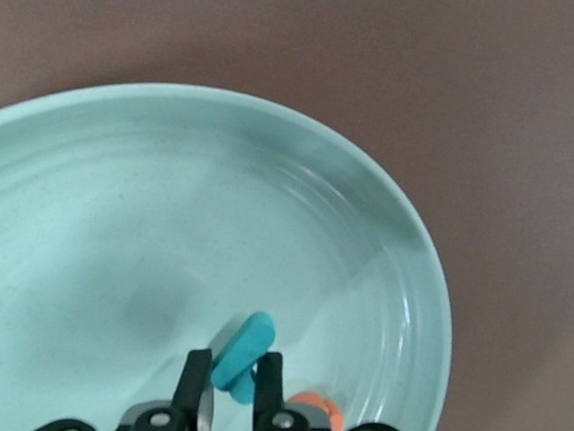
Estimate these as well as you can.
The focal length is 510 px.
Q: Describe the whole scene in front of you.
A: A large, round, pale mint plate sits on a plain brown surface and runs off the left and bottom of the view. My dark gripper fingers reach in from the bottom, with a teal piece with rounded ends between them. Part of an orange object shows behind the right finger.
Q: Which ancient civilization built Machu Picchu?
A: The Inca
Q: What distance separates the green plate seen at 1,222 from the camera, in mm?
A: 136
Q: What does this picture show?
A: It shows black gripper fingers around a small teal object over a pale green plate on a brown surface, with an orange object partly in view.
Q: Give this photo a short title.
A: Gripper Over a Plate
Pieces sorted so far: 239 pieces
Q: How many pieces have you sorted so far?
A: I have sorted 239 pieces so far.
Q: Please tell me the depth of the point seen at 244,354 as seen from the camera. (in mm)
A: 150
